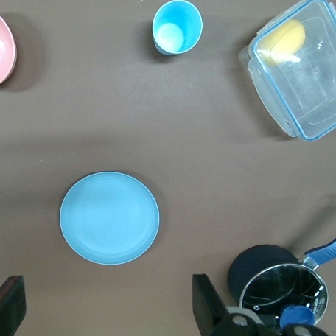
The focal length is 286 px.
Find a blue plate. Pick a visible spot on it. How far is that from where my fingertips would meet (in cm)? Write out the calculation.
Where the fingertips would meet: pixel (109, 278), depth ≈ 16.4 cm
Blue plate: pixel (109, 217), depth ≈ 59.4 cm
Ahead = object depth - fingertip depth = 59.4 - 16.4 = 43.0 cm
Right of the fingertips ≈ -2.9 cm
Down from the fingertips ≈ 2.9 cm
Straight-line distance = √(ahead² + right² + down²) = √(43.0² + (-2.9)² + 2.9²) = 43.2 cm
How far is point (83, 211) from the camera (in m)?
0.590
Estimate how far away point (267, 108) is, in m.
0.515
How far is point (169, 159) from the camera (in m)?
0.569
